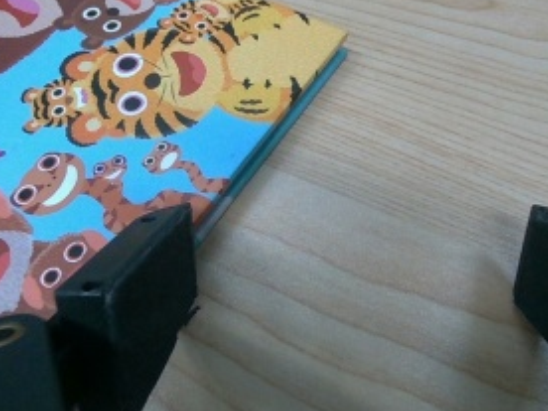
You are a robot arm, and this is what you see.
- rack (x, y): Rack not visible
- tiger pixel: (151, 78)
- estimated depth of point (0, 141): 4.7 inches
